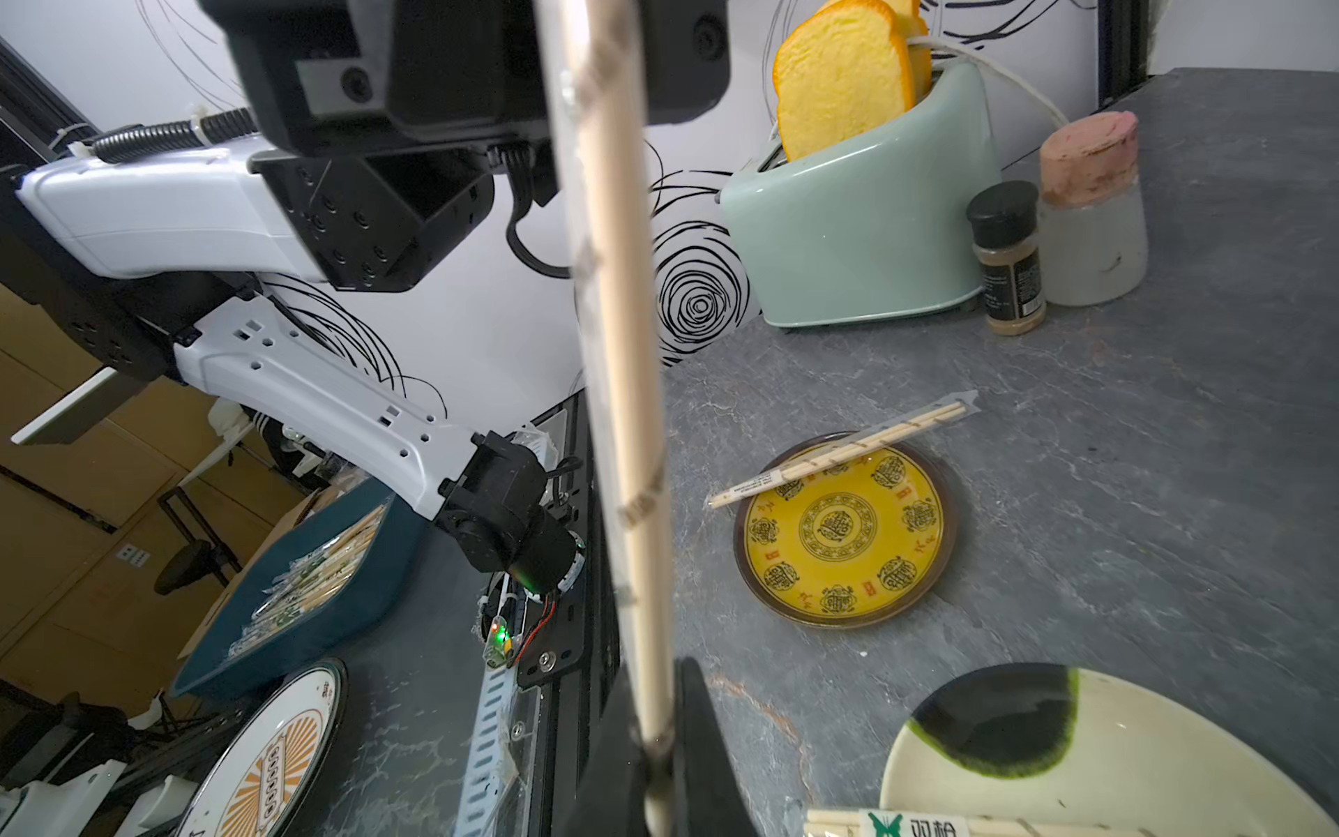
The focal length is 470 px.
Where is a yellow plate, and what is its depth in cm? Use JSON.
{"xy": [844, 542], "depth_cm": 32.9}
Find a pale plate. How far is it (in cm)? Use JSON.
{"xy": [1151, 768], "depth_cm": 19.0}
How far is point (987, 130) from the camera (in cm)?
36.4
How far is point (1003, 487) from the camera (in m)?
0.301
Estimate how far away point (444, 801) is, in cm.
36.2
